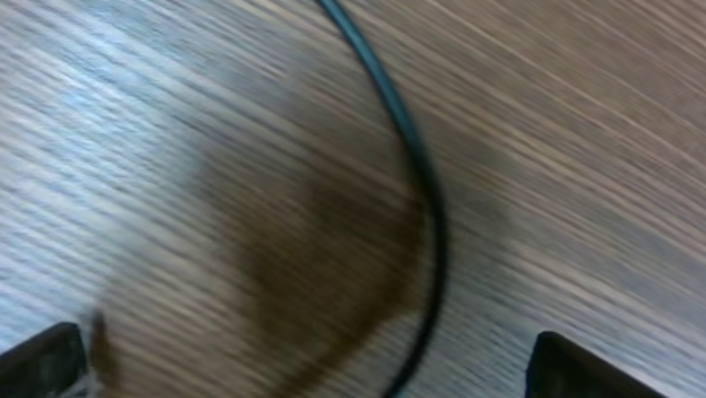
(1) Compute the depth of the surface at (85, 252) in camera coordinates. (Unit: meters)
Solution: About 0.100 m.
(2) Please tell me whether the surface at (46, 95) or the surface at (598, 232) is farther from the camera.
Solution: The surface at (598, 232).
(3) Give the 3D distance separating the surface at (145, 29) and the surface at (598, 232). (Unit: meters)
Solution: About 0.113 m.
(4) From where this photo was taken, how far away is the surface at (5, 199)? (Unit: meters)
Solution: About 0.096 m.
